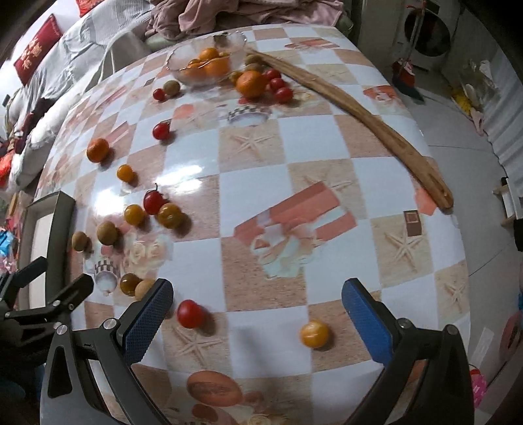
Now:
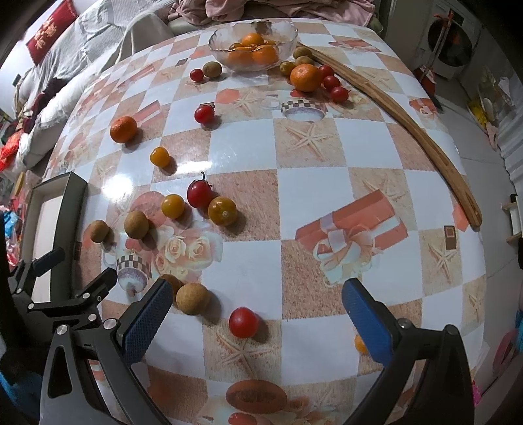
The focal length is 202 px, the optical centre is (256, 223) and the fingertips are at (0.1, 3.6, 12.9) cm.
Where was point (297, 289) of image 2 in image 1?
[238, 283]
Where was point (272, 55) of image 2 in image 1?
[220, 67]
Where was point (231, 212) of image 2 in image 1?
[176, 216]
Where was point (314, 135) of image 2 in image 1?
[255, 138]
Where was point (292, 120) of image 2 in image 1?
[236, 126]
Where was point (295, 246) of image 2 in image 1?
[234, 242]
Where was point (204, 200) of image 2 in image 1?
[156, 208]
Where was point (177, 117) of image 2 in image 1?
[141, 136]
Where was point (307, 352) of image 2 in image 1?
[253, 344]
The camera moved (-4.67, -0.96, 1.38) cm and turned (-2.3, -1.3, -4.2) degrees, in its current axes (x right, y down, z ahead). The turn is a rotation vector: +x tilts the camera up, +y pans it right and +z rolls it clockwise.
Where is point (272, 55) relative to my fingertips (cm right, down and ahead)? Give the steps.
Match in image 1: (220, 67)
Lens distortion: too large to triangulate
Estimated depth ≈ 18.5 cm
Right of the camera ≈ 1.9 cm
Down from the camera ≈ -20.9 cm
From the fingertips = (right, down, depth) - fingertips = (1.9, -20.9, 18.5) - (0.1, 3.6, 12.9) = (1.8, -24.5, 5.6) cm
Would closing now pinch that exact spot? no
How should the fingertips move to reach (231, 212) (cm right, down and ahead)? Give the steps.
Match in image 1: (176, 216)
Lens distortion: too large to triangulate
Estimated depth ≈ 15.6 cm
Right of the camera = (x - centre x) * depth / focal length = (231 - 256) * 15.6 / 202 = -1.9 cm
Down from the camera = (y - centre y) * depth / focal length = (212 - 223) * 15.6 / 202 = -0.8 cm
From the fingertips = (right, down, depth) - fingertips = (-1.9, -0.8, 15.6) - (0.1, 3.6, 12.9) = (-2.0, -4.4, 2.7) cm
Would closing now pinch that exact spot? no
